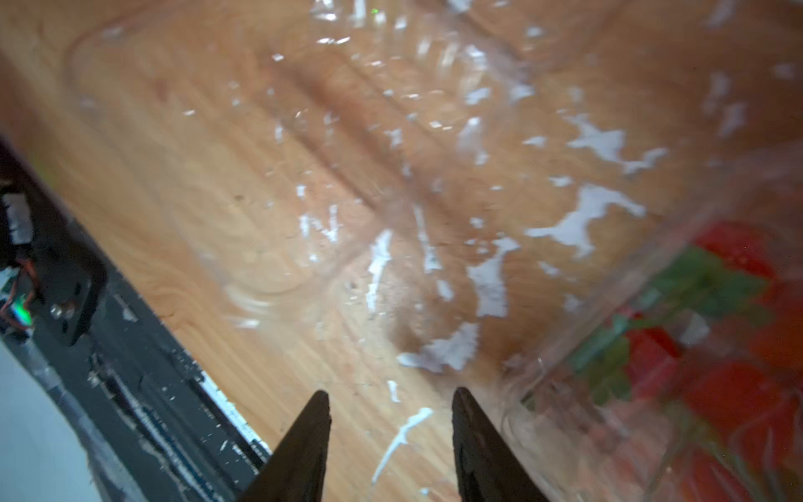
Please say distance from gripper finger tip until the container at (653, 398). It measures 3.6in.
